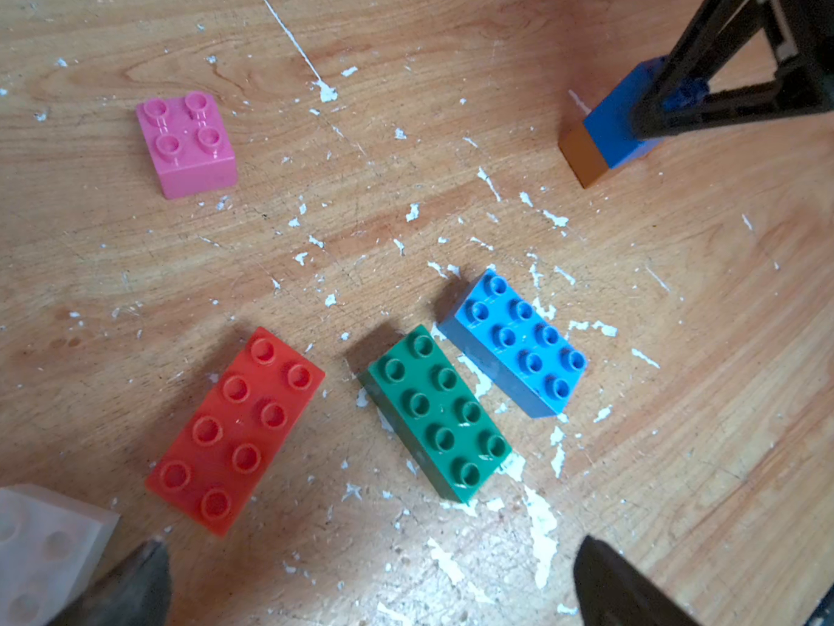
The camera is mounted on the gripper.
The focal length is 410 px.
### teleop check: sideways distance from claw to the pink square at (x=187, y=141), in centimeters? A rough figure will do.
left 7

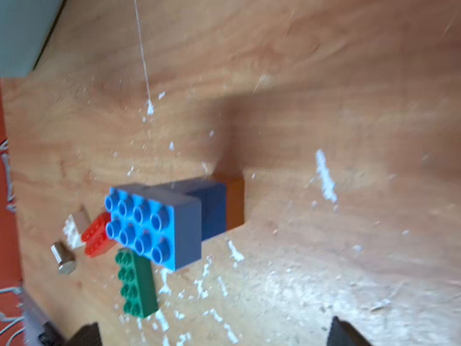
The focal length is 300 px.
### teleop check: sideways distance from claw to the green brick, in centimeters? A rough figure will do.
left 8

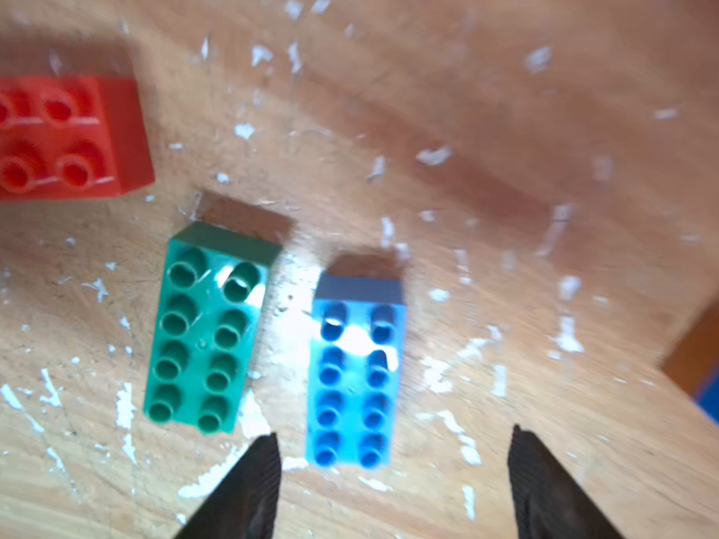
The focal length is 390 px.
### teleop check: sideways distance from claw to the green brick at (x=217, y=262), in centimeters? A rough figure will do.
left 6

